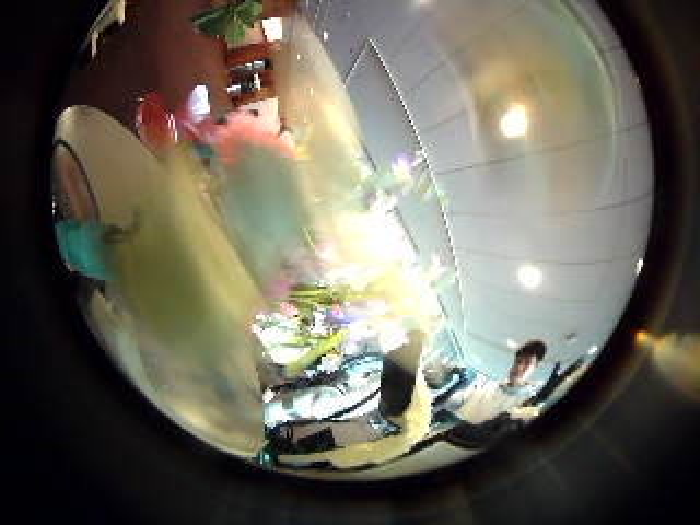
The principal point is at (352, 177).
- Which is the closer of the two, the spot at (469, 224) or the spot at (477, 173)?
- The spot at (477, 173)
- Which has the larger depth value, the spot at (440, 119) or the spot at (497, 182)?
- The spot at (440, 119)
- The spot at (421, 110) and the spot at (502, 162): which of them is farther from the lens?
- The spot at (421, 110)
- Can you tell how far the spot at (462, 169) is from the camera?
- 1.62 m
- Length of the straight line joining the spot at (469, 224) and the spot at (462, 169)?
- 0.69 m
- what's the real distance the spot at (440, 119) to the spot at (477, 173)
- 0.71 m
